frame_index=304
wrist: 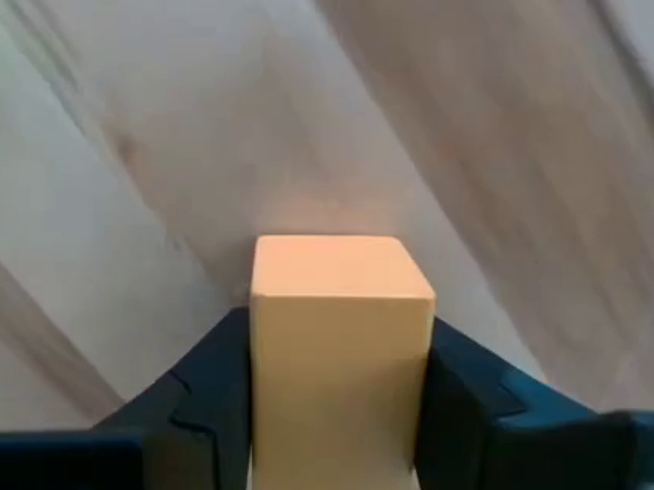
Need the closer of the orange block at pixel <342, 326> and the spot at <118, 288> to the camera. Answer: the orange block at pixel <342, 326>
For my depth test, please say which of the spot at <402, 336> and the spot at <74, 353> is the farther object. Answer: the spot at <74, 353>
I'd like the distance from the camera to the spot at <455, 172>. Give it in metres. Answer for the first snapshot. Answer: roughly 0.106 m
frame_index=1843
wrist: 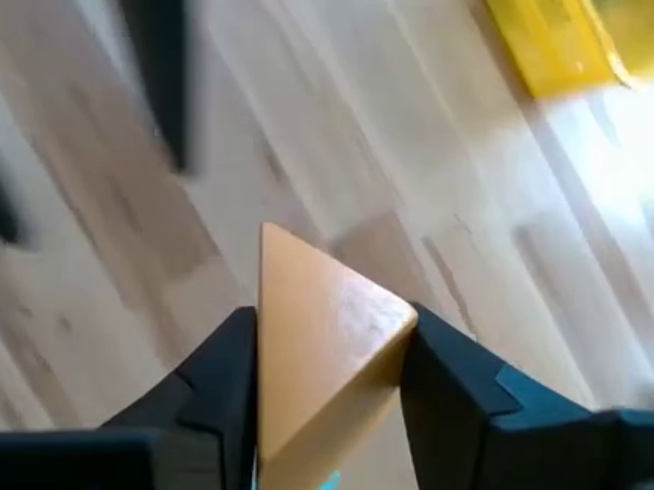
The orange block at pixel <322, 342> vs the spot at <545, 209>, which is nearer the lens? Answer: the orange block at pixel <322, 342>
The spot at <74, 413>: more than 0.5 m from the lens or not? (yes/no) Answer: no
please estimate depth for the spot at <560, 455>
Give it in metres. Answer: roughly 0.054 m
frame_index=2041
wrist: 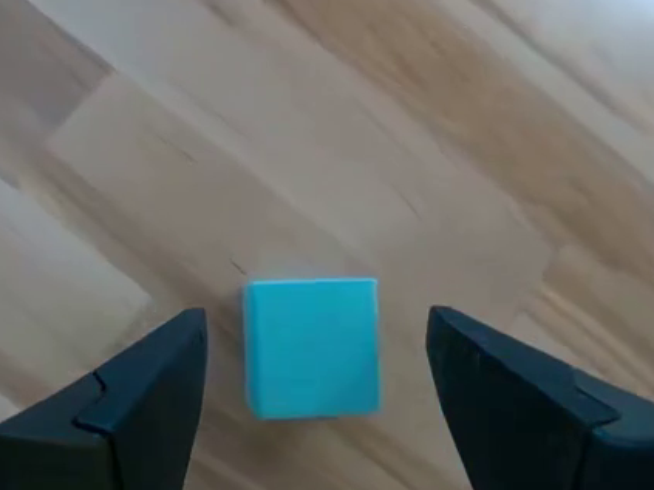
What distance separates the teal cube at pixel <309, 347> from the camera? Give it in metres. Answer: roughly 0.115 m
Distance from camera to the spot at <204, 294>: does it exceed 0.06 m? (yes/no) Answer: yes
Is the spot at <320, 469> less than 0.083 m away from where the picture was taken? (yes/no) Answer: no
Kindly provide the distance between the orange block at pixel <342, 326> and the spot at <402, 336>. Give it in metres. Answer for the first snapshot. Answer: roughly 0.010 m
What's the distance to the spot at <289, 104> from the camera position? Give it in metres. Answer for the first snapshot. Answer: roughly 0.100 m
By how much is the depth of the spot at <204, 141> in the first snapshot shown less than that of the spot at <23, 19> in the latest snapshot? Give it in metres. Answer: 0.035 m
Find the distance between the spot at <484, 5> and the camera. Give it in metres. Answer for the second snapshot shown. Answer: roughly 0.281 m
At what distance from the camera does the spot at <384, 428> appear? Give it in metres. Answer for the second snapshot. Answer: roughly 0.235 m
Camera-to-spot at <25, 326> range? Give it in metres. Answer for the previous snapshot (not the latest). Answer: roughly 0.180 m
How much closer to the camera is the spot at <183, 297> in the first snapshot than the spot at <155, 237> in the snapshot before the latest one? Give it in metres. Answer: 0.090 m
